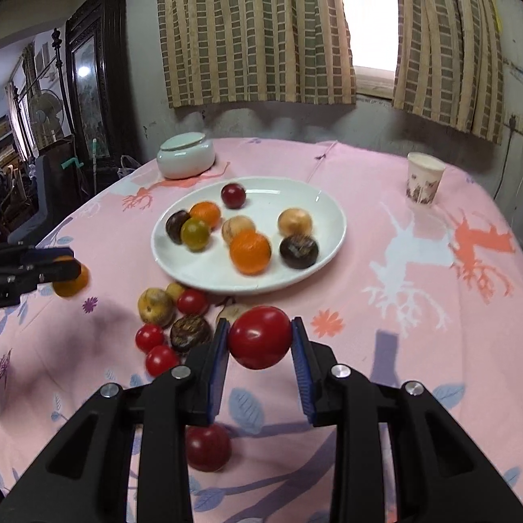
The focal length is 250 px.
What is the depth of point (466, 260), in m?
0.253
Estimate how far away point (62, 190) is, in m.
1.372
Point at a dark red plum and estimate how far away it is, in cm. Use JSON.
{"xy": [208, 447], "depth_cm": 12.8}
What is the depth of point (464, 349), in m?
0.175
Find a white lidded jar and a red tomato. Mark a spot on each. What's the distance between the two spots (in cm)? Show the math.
White lidded jar: pixel (186, 156), depth ≈ 48.1 cm
Red tomato: pixel (260, 337), depth ≈ 10.6 cm
Offset in the image plane ≈ 30.9 cm
Depth offset = 48.1 - 10.6 = 37.5 cm
Straight-line distance = √(offset in the image plane² + depth offset²) = √(30.9² + 37.5²) = 48.6 cm
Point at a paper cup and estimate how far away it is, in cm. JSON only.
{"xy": [424, 178], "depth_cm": 32.4}
